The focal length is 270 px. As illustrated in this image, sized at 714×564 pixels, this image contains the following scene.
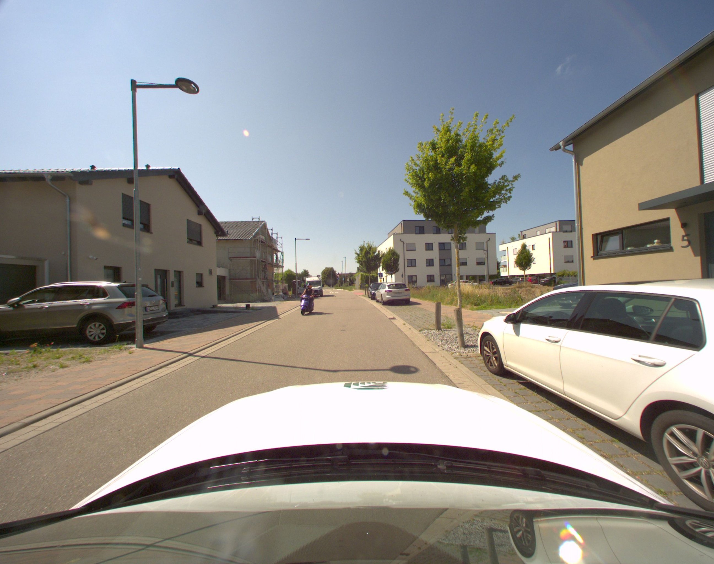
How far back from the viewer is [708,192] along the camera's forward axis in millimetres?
5385

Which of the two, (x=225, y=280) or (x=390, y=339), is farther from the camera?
(x=225, y=280)

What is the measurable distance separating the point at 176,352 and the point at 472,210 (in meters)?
7.68

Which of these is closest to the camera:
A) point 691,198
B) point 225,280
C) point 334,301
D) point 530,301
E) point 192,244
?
point 530,301

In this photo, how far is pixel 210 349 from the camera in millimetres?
6377

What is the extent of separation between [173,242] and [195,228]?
8.12ft

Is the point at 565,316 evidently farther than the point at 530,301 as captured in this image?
No

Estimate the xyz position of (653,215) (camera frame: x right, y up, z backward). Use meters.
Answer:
(7.83, 1.72, -7.17)

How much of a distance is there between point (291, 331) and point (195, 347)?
2.84 meters

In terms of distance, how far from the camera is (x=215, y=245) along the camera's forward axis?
18847 millimetres

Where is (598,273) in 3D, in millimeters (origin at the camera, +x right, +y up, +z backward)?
(7870, 232, -8896)

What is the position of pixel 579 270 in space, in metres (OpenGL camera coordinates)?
(7.65, 0.34, -9.38)

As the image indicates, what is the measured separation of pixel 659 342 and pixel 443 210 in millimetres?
5575

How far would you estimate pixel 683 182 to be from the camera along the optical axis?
6.52 metres

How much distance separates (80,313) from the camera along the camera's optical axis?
678 centimetres

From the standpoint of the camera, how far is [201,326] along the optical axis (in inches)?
381

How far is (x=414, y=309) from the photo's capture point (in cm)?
1391

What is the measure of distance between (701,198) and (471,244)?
1748 inches

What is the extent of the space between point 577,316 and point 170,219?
17.3 meters

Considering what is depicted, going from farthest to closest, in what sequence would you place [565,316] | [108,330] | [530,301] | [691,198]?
[108,330], [691,198], [530,301], [565,316]

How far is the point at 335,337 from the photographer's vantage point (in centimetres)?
756

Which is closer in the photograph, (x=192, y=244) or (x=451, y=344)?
(x=451, y=344)

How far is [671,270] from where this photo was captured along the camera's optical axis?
22.3 ft
